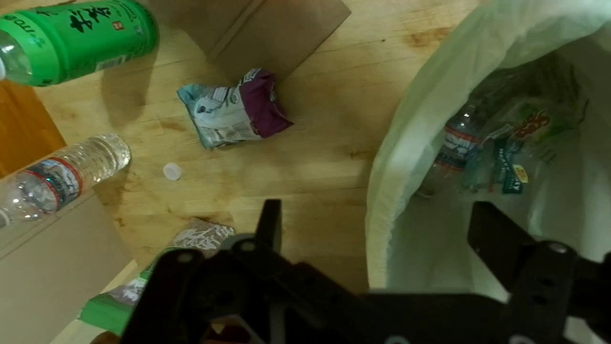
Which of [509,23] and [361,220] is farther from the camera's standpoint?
[361,220]

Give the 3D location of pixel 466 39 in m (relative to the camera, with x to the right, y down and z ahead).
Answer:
(0.080, -0.068, 0.177)

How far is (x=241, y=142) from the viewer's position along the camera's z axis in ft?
1.584

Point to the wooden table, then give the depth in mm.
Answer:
[310, 181], 484 mm

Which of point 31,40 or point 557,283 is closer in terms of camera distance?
point 557,283

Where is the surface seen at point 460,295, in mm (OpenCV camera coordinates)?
(42, 33, 96)

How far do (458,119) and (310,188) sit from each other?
22.3 centimetres

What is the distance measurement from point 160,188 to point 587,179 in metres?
0.546

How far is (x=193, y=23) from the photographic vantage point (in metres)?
0.411

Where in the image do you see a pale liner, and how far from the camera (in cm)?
[403, 153], 20.8 cm

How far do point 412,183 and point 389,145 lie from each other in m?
0.028

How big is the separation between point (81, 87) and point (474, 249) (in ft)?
1.837

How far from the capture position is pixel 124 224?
25.19 inches

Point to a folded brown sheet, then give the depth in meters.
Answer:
(281, 38), 0.393 meters

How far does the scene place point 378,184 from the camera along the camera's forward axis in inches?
8.95

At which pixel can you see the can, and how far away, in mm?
(456, 148), 337 mm

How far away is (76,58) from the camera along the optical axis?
1.086 ft

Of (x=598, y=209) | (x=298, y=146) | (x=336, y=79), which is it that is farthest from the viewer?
(x=298, y=146)

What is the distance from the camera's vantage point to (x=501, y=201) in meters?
0.351

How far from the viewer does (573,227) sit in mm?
280

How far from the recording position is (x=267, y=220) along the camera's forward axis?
0.134 metres
